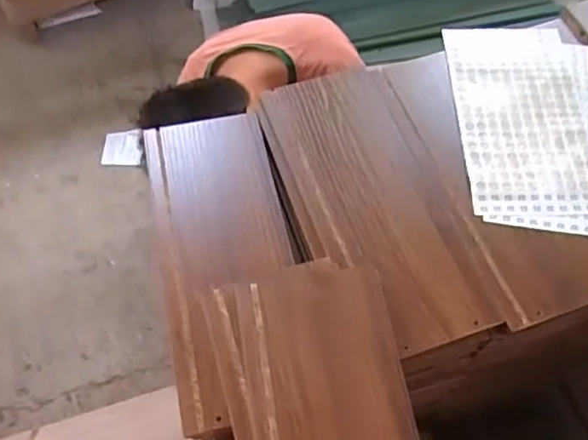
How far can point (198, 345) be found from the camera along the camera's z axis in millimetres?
512

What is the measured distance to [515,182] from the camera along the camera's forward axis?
58.1cm

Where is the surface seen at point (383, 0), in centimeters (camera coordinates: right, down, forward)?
(30.1, -74.3, 208.5)

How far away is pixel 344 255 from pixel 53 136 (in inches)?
61.77

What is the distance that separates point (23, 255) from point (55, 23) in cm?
89.3

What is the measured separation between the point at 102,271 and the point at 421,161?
116.9 cm

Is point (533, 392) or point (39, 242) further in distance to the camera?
point (39, 242)

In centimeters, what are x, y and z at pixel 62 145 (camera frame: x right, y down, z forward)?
(-69.1, -22.1, 184.3)

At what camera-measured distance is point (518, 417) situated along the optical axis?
95.1 cm

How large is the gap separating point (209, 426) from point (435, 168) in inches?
12.28

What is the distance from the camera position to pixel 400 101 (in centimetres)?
63.8

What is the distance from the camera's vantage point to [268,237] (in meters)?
0.558

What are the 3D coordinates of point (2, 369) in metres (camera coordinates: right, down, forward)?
(-0.677, 0.349, 1.438)

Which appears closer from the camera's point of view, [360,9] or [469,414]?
[469,414]

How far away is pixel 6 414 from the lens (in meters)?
1.392

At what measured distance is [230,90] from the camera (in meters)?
1.059

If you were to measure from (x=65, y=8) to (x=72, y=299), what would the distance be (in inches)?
42.16

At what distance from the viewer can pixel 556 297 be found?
527mm

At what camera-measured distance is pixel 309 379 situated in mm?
458

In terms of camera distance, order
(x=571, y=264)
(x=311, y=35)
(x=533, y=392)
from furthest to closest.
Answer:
(x=311, y=35) → (x=533, y=392) → (x=571, y=264)

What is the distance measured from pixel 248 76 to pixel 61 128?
3.076 ft

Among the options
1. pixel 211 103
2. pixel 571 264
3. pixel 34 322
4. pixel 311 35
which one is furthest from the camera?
pixel 34 322

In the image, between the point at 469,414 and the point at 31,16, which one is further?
the point at 31,16
